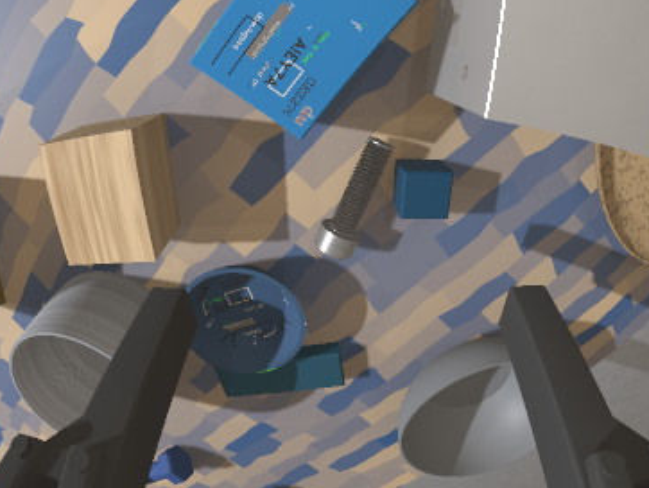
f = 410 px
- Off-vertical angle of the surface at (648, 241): 66 deg
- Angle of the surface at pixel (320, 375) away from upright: 90 deg
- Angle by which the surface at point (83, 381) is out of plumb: 3 deg
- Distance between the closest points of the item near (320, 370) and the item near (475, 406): 0.03m
